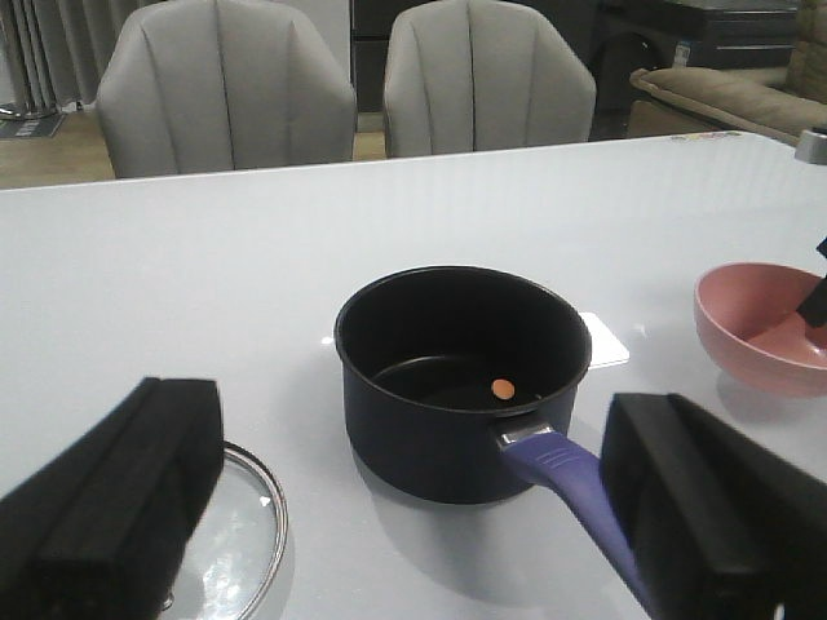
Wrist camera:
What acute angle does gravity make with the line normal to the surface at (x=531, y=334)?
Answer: 85°
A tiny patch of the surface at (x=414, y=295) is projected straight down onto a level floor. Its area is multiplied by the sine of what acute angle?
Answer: 2°
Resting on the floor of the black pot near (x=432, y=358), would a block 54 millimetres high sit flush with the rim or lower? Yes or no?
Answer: yes
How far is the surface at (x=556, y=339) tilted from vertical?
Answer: 6°
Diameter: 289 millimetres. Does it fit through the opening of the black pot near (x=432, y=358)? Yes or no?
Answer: no
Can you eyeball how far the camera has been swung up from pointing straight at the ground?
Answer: 57°
